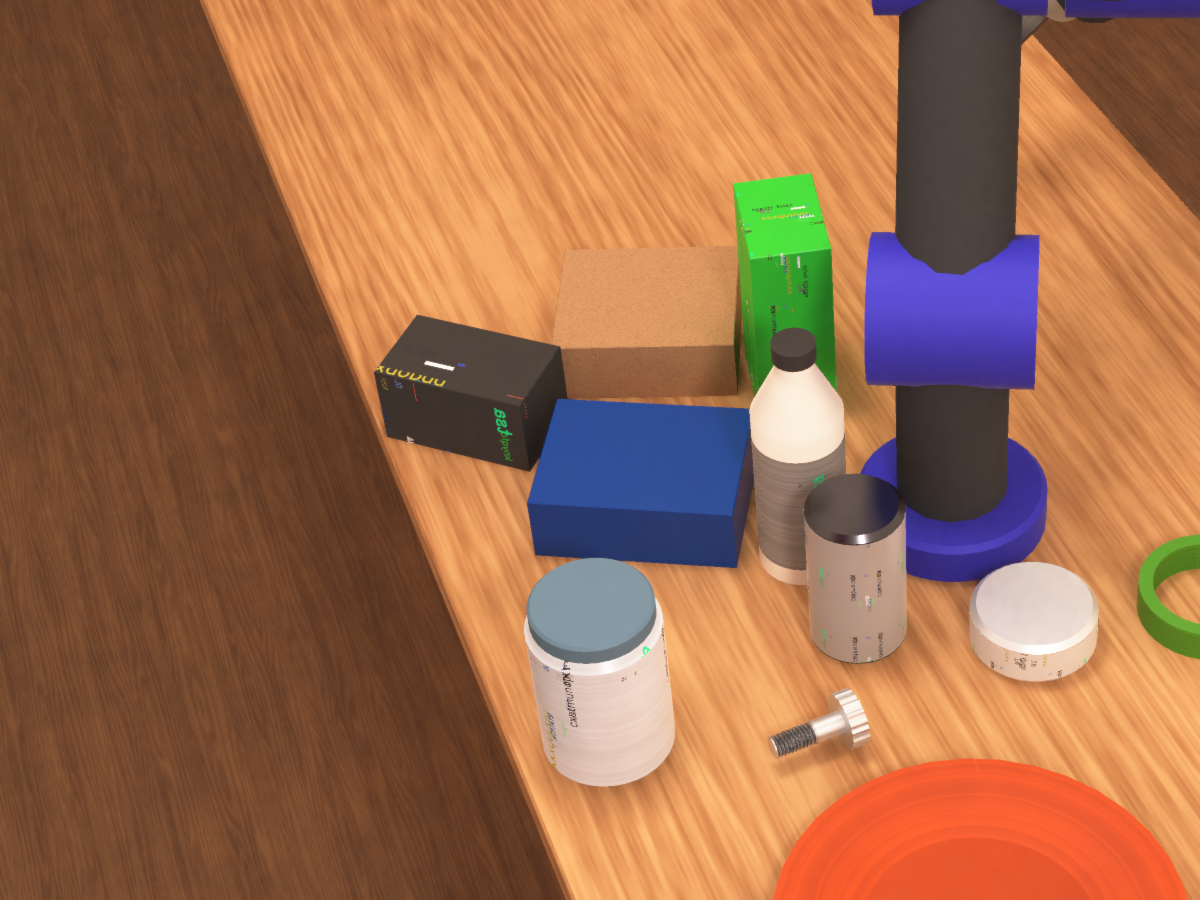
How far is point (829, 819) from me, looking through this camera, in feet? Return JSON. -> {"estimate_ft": 5.0}
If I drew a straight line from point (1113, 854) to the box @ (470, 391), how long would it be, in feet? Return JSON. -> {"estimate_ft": 1.9}
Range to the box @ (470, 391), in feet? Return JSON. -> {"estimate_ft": 5.8}
